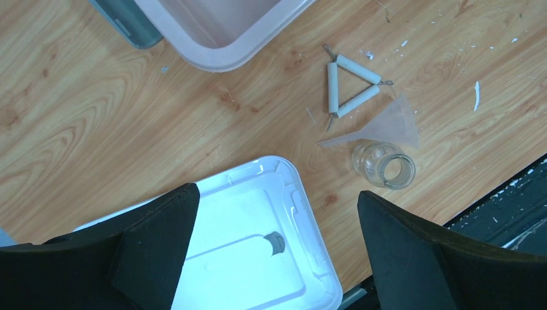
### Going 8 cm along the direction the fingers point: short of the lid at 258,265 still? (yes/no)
No.

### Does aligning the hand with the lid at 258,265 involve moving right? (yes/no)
No.

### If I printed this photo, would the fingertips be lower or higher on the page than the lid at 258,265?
Higher.

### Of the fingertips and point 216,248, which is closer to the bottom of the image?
Point 216,248.

